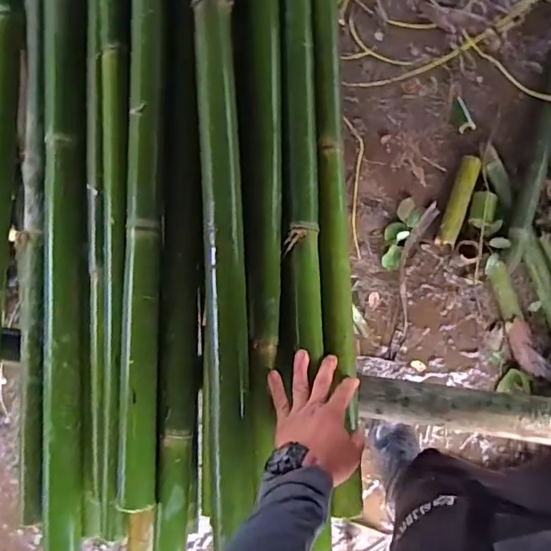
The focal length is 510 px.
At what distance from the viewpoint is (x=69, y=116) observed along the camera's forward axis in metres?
0.739

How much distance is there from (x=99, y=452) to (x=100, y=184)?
0.370m

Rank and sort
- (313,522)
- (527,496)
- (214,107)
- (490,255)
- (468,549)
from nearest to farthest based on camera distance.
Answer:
(468,549) → (527,496) → (313,522) → (214,107) → (490,255)

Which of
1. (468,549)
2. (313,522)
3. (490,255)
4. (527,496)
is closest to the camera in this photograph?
(468,549)

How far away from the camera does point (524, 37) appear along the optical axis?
1294mm

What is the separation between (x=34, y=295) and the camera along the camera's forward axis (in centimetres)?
76.1

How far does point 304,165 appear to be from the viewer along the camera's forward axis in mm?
707

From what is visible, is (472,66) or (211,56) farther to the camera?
(472,66)

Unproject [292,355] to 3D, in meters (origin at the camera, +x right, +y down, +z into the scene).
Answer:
(0.023, 0.106, 0.672)

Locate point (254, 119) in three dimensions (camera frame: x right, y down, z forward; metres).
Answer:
(-0.030, -0.221, 0.714)

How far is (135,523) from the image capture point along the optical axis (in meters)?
0.706

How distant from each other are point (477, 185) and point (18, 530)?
138.1 centimetres

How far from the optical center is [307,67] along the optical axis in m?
0.720

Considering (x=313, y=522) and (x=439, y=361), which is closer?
(x=313, y=522)

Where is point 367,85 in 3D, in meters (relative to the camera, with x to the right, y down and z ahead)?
(0.237, -0.488, 1.297)

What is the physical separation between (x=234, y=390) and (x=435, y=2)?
1181 millimetres

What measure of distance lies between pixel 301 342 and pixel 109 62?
0.479 m

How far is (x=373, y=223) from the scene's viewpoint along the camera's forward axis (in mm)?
1285

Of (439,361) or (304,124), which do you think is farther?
(439,361)

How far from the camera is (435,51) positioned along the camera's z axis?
1304 mm

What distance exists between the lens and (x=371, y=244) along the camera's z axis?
4.189 ft

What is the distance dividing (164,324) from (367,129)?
85.1cm

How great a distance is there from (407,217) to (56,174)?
85.1cm
